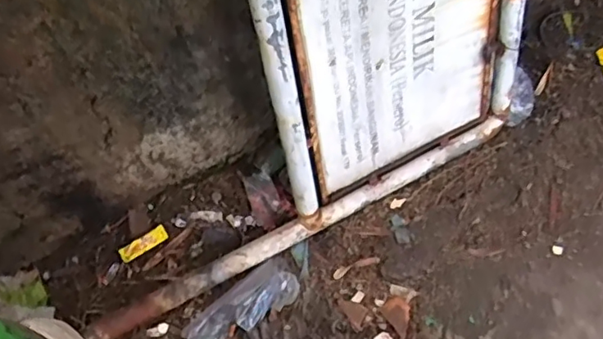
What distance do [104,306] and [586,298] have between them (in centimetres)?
117.8

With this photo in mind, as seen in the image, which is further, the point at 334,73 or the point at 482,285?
the point at 482,285

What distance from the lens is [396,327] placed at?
1.39m

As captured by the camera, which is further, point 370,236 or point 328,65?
point 370,236

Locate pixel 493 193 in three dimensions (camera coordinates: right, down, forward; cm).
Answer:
(51.5, 6.5, 154.8)

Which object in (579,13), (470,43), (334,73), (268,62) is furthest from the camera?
(579,13)

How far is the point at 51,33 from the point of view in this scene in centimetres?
99.9

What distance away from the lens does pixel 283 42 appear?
42.35 inches

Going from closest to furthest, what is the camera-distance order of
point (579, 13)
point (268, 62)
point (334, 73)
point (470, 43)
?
point (268, 62)
point (334, 73)
point (470, 43)
point (579, 13)

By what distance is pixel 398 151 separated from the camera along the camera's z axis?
1.49 metres

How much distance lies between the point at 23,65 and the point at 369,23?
674mm

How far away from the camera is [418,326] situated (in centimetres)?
139.2

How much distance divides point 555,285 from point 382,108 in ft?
2.02

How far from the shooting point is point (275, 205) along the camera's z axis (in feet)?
4.99

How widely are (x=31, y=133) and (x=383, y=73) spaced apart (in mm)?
760

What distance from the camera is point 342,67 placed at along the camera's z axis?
1232 millimetres

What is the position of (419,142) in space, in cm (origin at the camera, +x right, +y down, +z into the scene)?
(30.9, -7.0, 151.8)

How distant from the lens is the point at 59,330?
0.80m

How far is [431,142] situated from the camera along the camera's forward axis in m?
1.54

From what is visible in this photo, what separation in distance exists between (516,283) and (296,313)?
1.792 ft

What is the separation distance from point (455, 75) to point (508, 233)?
1.416ft

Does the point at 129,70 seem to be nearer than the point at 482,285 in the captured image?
Yes

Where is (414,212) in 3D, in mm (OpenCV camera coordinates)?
(297, 113, 1521)
